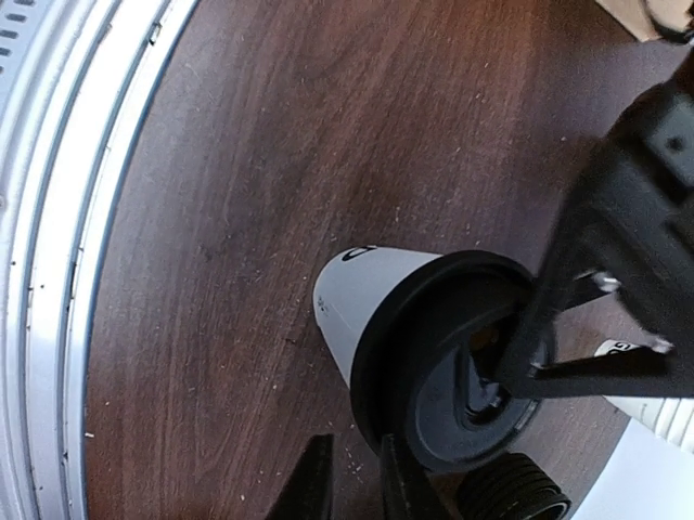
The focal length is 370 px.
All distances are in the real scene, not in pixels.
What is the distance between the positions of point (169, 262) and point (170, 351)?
5.3 centimetres

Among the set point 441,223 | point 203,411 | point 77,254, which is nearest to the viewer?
point 77,254

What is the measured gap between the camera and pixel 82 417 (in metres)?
0.177

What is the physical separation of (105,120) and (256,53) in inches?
3.58

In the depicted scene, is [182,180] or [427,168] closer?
[182,180]

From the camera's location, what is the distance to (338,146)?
0.675 feet

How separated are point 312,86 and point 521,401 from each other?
0.619 feet

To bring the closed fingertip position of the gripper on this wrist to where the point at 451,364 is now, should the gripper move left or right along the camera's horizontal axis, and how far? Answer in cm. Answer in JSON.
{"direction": "right", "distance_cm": 2.9}

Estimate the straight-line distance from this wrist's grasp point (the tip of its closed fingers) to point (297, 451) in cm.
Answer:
16.9

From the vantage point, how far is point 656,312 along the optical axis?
61mm

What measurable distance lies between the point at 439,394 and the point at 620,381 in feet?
0.181

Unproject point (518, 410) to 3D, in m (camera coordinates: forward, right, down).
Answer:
(0.123, 0.064, 0.059)

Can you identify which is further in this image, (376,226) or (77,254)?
(376,226)

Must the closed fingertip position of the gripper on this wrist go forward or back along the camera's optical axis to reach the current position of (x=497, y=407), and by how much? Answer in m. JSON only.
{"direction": "forward", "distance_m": 0.027}

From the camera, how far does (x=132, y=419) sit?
190 mm

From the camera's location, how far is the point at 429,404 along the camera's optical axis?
0.106 meters

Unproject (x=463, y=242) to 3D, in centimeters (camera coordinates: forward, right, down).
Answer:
(24.7, 7.7, -1.1)

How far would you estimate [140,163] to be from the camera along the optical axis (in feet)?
0.556

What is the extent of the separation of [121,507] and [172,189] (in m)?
0.239

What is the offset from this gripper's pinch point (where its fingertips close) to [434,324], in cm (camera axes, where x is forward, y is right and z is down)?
(1.5, 2.3, -3.5)

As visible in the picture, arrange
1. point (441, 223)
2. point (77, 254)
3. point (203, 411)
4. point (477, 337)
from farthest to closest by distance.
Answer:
1. point (441, 223)
2. point (203, 411)
3. point (77, 254)
4. point (477, 337)

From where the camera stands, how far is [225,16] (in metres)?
0.168

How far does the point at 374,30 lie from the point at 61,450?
0.348m

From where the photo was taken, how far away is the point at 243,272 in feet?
0.657

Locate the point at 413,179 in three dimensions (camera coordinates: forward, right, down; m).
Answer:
(0.226, 0.038, -0.049)

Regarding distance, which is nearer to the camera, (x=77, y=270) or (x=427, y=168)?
(x=77, y=270)

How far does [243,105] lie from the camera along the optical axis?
0.183m
